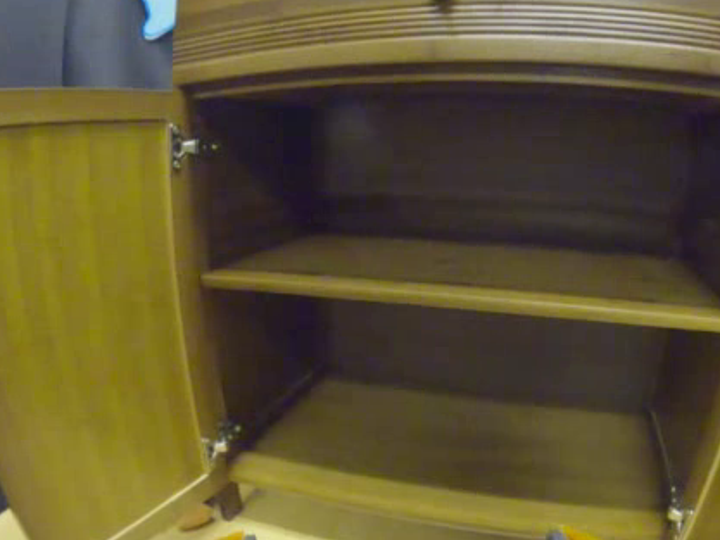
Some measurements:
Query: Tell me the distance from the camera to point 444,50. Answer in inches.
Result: approx. 14.3 in
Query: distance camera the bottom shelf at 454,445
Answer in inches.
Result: approx. 23.2 in
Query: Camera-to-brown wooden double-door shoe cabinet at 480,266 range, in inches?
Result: approx. 19.6 in
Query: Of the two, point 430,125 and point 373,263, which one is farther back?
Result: point 430,125
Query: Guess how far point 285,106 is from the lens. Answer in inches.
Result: approx. 23.3 in
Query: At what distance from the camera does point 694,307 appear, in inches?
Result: approx. 14.6 in
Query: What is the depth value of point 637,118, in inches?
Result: approx. 22.8 in
